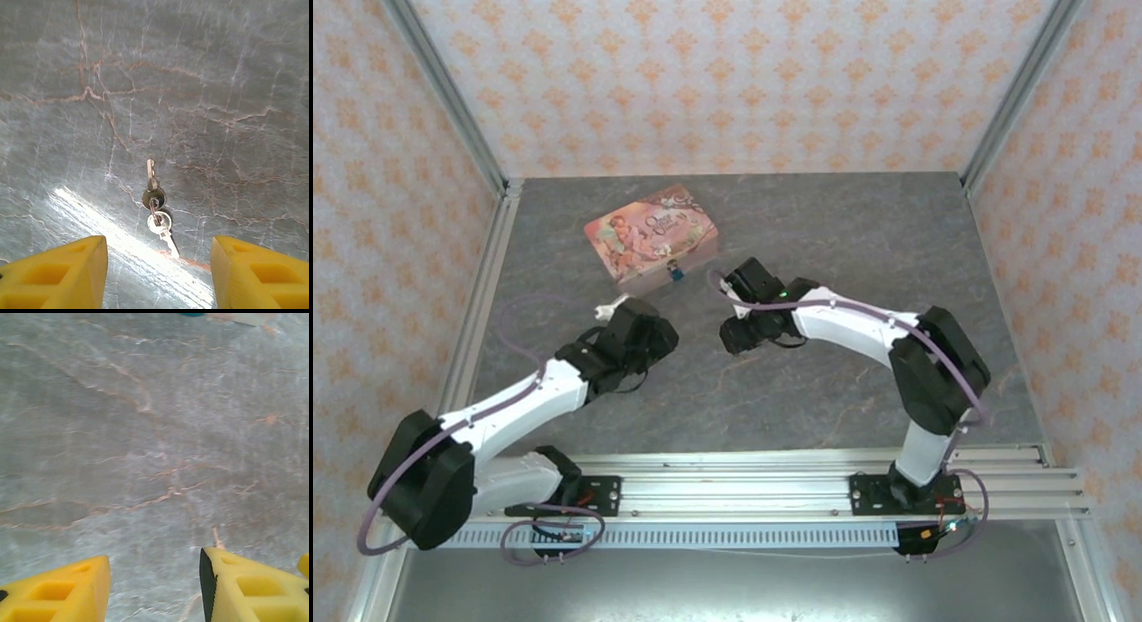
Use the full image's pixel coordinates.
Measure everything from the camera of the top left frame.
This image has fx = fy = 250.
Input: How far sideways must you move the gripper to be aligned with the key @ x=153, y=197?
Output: left 0.3 cm
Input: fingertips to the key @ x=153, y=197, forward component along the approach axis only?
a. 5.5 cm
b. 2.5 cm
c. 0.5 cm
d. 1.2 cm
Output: a
